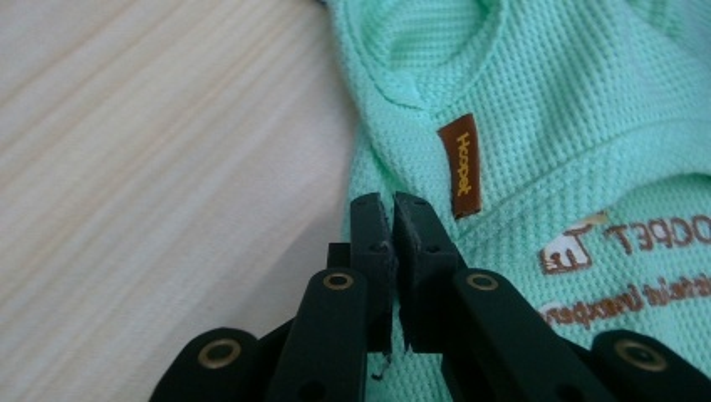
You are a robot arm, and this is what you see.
distance from camera to point (272, 32) (metres) = 0.135
little brown label (x, y) = (460, 164)
